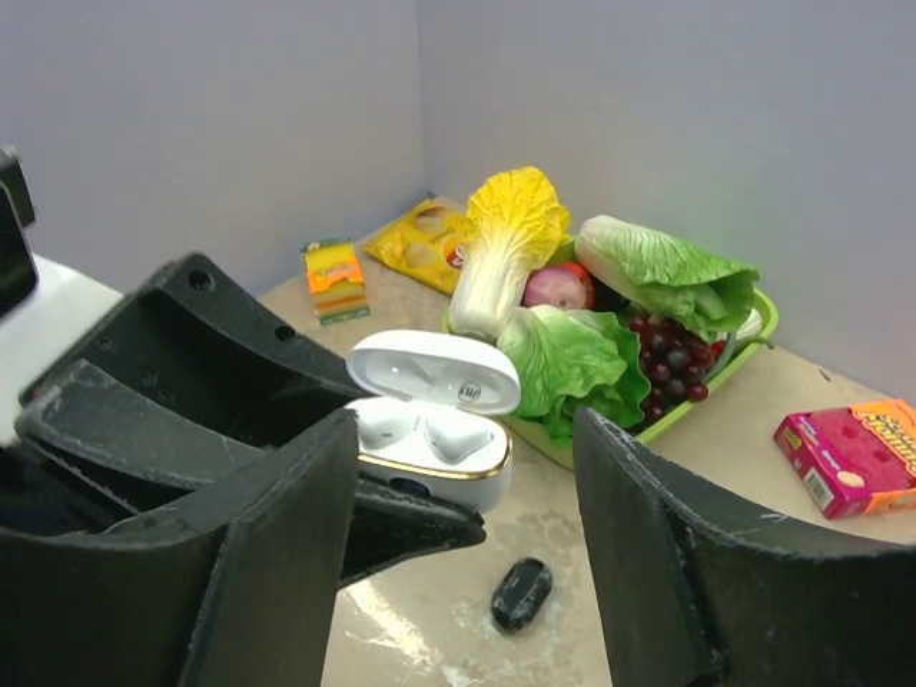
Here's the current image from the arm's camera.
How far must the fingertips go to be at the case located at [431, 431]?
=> The gap is 1.2 centimeters.
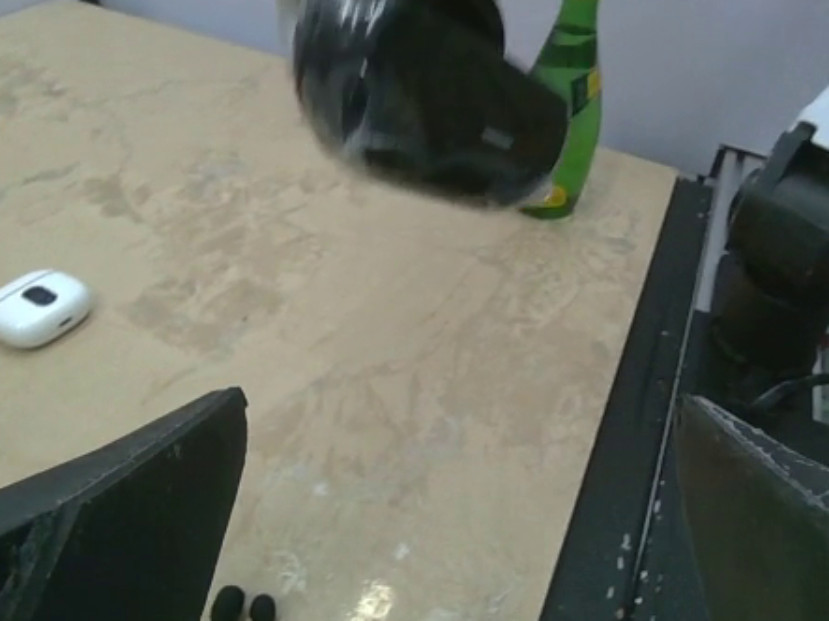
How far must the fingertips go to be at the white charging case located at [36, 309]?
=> The gap is 36.1 centimeters.
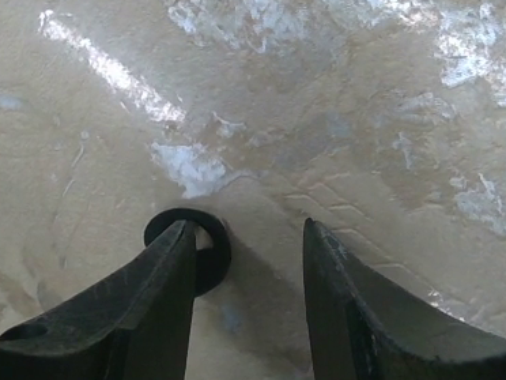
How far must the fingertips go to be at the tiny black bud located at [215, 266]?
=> The gap is 1.9 centimeters.
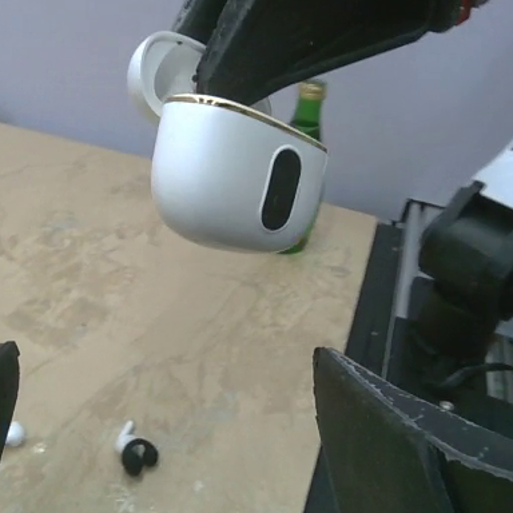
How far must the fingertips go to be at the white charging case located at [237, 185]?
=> The gap is 5.9 centimeters.
